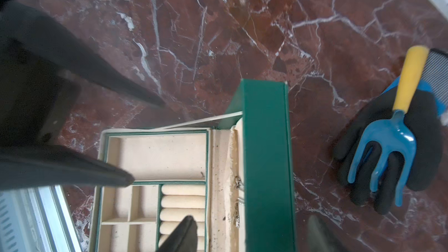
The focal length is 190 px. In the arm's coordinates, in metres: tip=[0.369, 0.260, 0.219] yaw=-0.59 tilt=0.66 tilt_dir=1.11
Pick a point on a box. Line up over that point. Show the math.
Box: at (223, 158)
Where the gripper would land: (252, 223)
Offset right in the picture ≈ -0.056 m
Offset up in the picture ≈ 0.029 m
Picture right, in the arm's axes = (cos(yaw), sin(yaw)) = (cos(-0.59), sin(-0.59)) = (0.831, -0.556)
Picture up, in the arm's axes = (-sin(yaw), cos(yaw)) = (0.556, 0.831)
Move = offset right * picture right + offset up * picture up = -0.056 * (0.831, -0.556) + 0.029 * (0.556, 0.831) = (-0.030, 0.055) m
Target = tip + move = (0.369, 0.260) + (-0.030, 0.055) = (0.339, 0.315) m
Length of the move = sqrt((-0.030)^2 + 0.055^2) = 0.063 m
Lined up before moving (within 0.02 m)? 0.063 >= 0.02, so no
